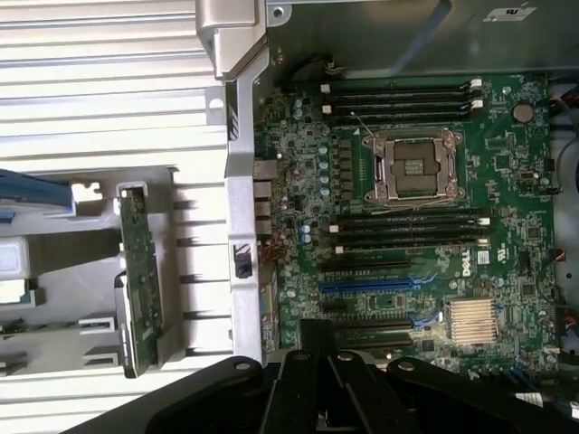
Between the point at column 230, row 346 and the point at column 228, row 101, which is at greater depth?
Answer: The point at column 230, row 346.
Need depth of the point at column 316, row 105 from the camera.
Answer: 35.5 centimeters.
I'd like the distance from the camera to the point at column 60, row 400.
Answer: 37.9 centimeters.
Camera-to-point at column 142, row 411 range?
Answer: 8.3 centimeters.
depth from camera for the point at column 453, row 157
Answer: 35.3 centimeters.
What depth does the camera see the point at column 536, row 229 at?
Answer: 36.0 centimeters.
